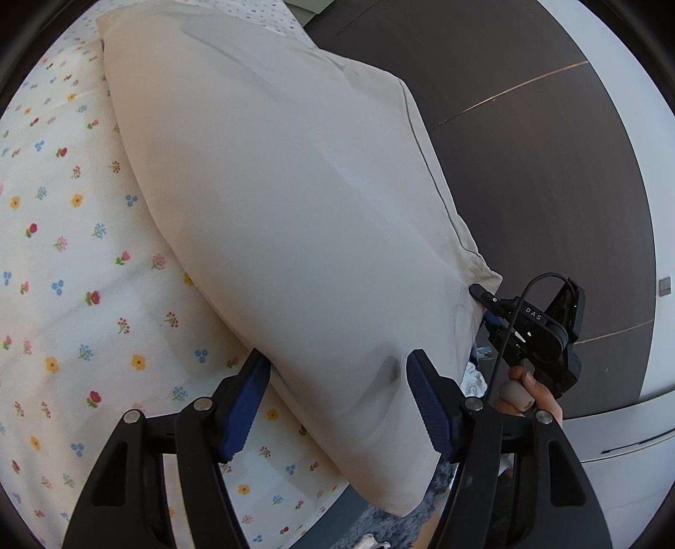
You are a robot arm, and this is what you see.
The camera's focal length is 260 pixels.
Depth of the spot at 459,144 from the viewer? Use a full sentence.
=> The depth at the spot at 459,144 is 85cm.
is the spot at 245,198 nearer to camera compared to the spot at 448,109
=> Yes
Guess how far the spot at 211,135 is from the lens. Use a full sentence.
=> The camera is separated from the spot at 211,135 by 9cm.
Length of the straight line joining the spot at 517,201 and the spot at 211,135? Use a full sentence.
=> Taking depth into account, the spot at 517,201 and the spot at 211,135 are 111cm apart.
How far is it from the spot at 448,109 over to the spot at 245,198? Use a full sentence.
=> Taking depth into account, the spot at 448,109 and the spot at 245,198 are 109cm apart.
Is the separation between the spot at 151,342 and the camera under 20cm?
=> Yes
